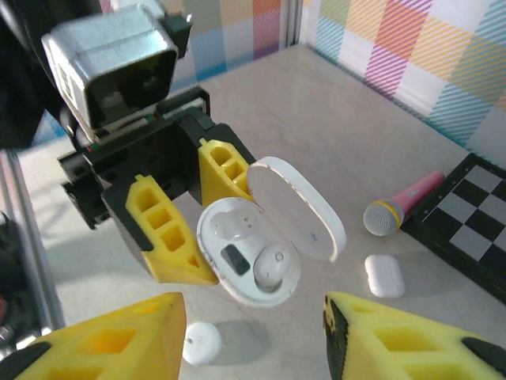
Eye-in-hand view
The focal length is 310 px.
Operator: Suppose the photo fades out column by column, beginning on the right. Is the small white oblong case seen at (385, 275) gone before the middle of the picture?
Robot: yes
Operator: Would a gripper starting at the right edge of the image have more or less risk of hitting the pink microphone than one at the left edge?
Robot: more
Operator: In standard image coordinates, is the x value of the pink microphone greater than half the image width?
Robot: yes
